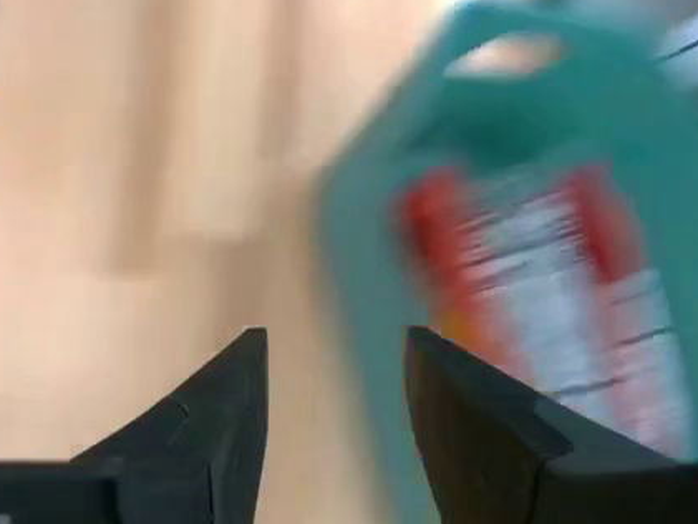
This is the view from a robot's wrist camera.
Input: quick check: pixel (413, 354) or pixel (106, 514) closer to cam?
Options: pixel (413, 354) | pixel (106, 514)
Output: pixel (106, 514)
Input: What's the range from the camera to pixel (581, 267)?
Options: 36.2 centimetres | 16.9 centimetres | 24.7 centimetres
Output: 24.7 centimetres
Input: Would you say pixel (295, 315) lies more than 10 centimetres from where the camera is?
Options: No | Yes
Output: Yes
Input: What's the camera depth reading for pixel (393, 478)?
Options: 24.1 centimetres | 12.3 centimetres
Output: 24.1 centimetres
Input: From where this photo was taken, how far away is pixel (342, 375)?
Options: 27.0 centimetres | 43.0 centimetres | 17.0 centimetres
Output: 27.0 centimetres
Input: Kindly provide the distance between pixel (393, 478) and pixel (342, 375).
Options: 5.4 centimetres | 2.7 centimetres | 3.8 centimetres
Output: 5.4 centimetres
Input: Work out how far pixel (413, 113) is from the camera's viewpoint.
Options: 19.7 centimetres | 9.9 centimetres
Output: 19.7 centimetres
